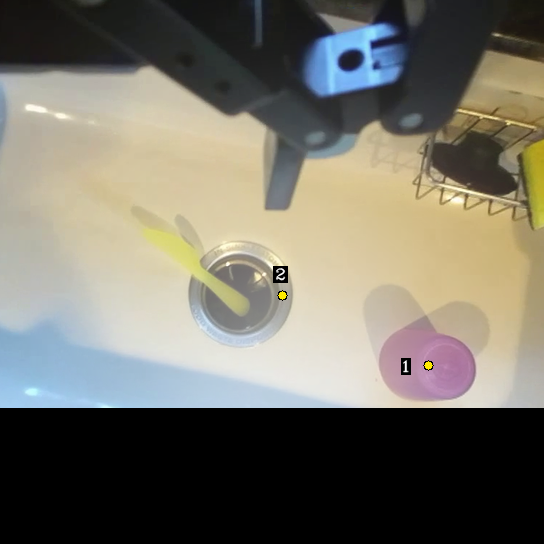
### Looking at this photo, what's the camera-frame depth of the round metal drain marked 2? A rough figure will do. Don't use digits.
twenty-three inches

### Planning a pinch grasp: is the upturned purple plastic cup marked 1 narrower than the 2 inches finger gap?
nope

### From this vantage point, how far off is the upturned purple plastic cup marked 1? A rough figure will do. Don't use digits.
nineteen inches

